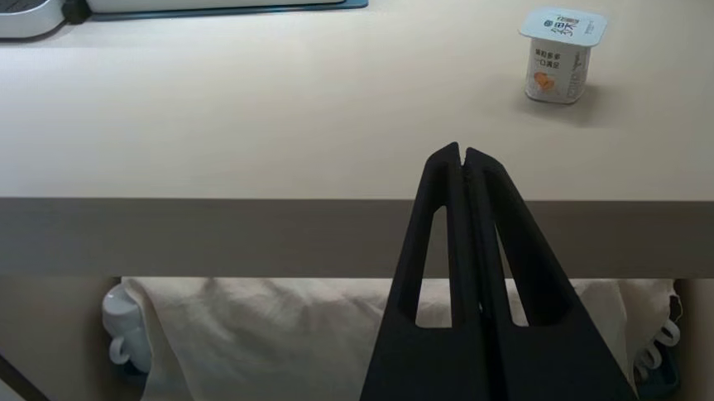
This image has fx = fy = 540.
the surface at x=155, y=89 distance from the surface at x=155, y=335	37.9cm
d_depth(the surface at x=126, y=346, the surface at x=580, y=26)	33.6cm
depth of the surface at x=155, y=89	49.3cm
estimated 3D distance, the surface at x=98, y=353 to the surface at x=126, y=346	4.7cm
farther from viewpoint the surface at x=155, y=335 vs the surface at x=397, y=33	the surface at x=155, y=335
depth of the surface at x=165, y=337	74.3cm
